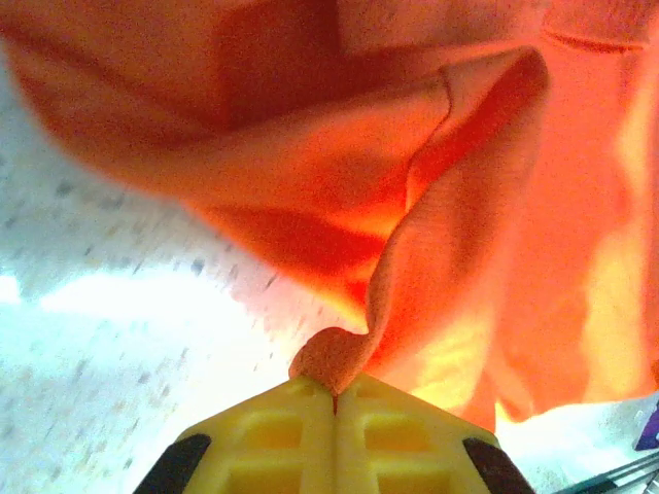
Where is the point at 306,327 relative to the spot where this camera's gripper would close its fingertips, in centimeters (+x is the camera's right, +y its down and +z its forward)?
(-1.0, -0.5, 5.4)

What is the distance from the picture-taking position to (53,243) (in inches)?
3.77

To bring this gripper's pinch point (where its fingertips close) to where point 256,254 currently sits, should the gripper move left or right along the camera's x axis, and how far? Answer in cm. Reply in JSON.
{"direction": "left", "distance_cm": 2.4}

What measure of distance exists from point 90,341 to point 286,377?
2.74 inches

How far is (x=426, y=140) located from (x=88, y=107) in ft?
0.306

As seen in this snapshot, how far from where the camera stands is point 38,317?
101 mm

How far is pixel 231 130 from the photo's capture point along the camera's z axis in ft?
0.345

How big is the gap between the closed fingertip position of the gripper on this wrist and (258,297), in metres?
0.048

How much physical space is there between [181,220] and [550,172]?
154mm

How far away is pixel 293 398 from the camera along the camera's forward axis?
0.248 ft

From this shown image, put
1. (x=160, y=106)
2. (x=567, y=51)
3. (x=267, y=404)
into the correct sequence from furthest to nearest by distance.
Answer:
(x=567, y=51) → (x=160, y=106) → (x=267, y=404)

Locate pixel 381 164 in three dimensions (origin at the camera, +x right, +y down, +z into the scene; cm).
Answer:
(1.6, -2.6, 12.4)

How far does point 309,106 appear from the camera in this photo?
111mm

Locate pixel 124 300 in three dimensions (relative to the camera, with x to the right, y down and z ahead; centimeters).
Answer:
(-5.7, 1.5, 11.0)

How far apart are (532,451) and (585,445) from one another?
0.355 feet

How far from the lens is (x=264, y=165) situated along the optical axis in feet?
0.349

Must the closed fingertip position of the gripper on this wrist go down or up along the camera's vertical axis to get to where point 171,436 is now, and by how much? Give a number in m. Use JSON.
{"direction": "down", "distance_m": 0.031}

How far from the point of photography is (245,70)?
0.332ft

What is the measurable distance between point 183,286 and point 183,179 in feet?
0.111

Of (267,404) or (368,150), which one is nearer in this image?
(267,404)

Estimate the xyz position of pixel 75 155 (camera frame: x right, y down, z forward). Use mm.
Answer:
(-58, -21, 91)

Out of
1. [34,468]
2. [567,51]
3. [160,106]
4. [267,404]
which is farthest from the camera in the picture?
[567,51]

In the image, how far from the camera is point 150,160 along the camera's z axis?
0.096 meters

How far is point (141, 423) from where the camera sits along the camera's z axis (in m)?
0.129

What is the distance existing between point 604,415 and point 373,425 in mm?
415

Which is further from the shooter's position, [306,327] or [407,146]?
[306,327]
